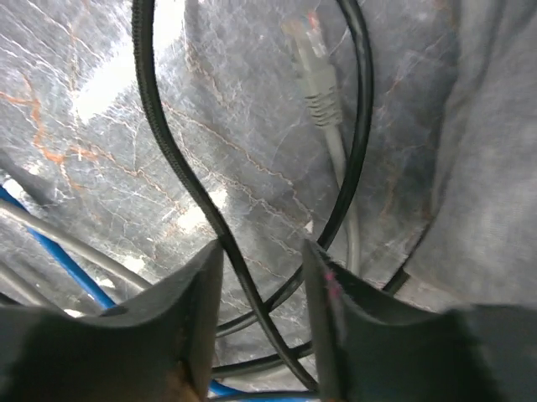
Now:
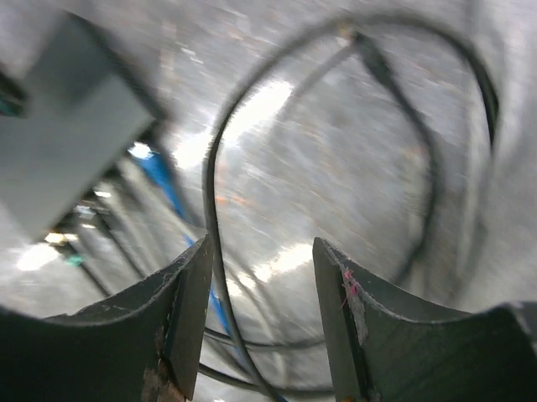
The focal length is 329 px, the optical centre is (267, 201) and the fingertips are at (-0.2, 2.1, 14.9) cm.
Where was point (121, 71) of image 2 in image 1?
out of view
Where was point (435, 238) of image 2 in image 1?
[368, 150]
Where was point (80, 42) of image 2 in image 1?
out of view
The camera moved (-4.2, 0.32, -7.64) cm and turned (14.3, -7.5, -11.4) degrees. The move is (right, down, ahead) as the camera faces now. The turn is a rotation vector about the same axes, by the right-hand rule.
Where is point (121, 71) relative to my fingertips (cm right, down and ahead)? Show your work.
Match in image 1: out of view, so can't triangulate
Depth by eye: about 23.7 cm
Right of the camera: about -10.6 cm
Down from the camera: about -9.5 cm
Offset = (right, down, depth) - fingertips = (-10.6, -9.5, 23.7) - (-0.2, 2.1, 14.9) = (-10.4, -11.6, 8.8) cm
Would the fingertips close on that exact spot? no
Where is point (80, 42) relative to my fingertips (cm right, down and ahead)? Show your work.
Match in image 1: out of view, so can't triangulate
Depth by eye: about 23.3 cm
Right of the camera: about -13.4 cm
Down from the camera: about -11.5 cm
Offset = (right, down, depth) - fingertips = (-13.4, -11.5, 23.3) - (-0.2, 2.1, 14.9) = (-13.2, -13.6, 8.4) cm
Would the fingertips close on that exact spot? no
